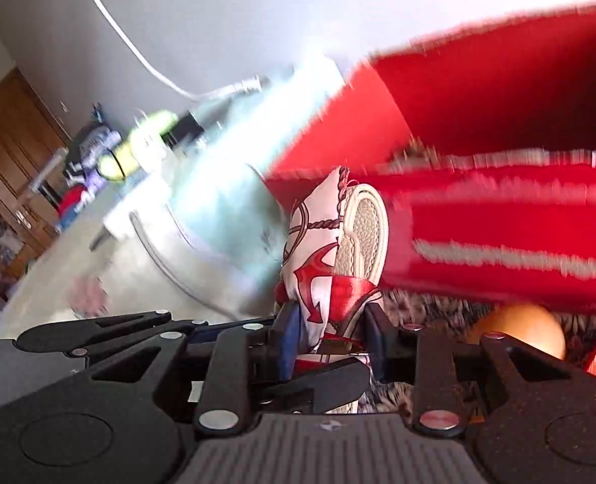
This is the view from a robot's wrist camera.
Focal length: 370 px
[request] Is the camera more than 44 centimetres away from the patterned cloth seen at (432, 300)? Write 1 for yes and 0 for no.
[reply] 0
[request] Could you tell me how far apart the patterned cloth seen at (432, 300) and the orange ball seen at (523, 325) really are? No need to be exact.
[reply] About 11 centimetres.
[request] Distance from camera: which is greater, the orange ball seen at (523, 325) or the surface at (342, 35)?
[reply] The surface at (342, 35).
[request] How far is the surface at (523, 10) from me, looking through this camera? No need to be exact.
[reply] About 29 centimetres.
[request] Compare the depth of the surface at (587, 31) and the surface at (133, 309); which is closer to the camera?
[reply] The surface at (587, 31).
